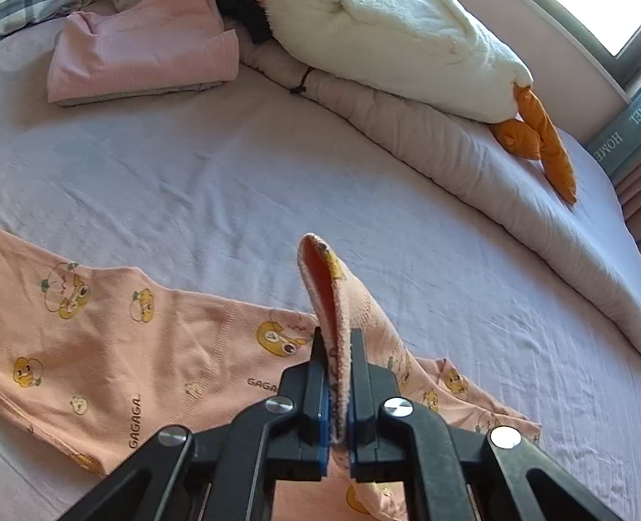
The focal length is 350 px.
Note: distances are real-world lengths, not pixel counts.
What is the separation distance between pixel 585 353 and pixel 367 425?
22.21 inches

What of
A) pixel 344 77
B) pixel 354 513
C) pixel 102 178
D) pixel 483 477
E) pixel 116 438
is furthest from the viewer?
pixel 344 77

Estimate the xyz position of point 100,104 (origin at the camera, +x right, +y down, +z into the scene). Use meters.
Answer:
(-0.265, -0.181, 0.318)

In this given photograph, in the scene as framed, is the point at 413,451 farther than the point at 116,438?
No

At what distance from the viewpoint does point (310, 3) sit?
1.219 feet

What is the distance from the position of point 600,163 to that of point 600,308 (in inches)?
34.18

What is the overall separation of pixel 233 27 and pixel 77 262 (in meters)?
0.416

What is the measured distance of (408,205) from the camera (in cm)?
44.0

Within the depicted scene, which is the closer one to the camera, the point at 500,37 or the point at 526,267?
the point at 526,267

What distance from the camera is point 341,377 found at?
0.291ft

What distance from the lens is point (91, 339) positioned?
0.182 m

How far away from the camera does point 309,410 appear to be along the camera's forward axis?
7.3 centimetres

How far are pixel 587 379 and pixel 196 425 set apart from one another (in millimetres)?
538

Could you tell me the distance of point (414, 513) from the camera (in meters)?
0.047

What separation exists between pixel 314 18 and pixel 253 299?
0.376 meters

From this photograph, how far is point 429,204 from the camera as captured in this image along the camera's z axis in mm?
464

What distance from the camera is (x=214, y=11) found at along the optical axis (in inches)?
15.62

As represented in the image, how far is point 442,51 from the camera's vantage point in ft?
1.368

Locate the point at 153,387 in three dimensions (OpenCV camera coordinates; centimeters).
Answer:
(-11.1, 8.4, 19.9)

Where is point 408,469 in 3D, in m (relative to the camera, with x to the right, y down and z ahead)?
(0.017, 0.043, 0.060)

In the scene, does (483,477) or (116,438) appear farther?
(116,438)

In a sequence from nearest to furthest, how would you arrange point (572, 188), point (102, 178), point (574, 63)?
1. point (102, 178)
2. point (572, 188)
3. point (574, 63)

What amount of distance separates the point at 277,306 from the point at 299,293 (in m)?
0.024
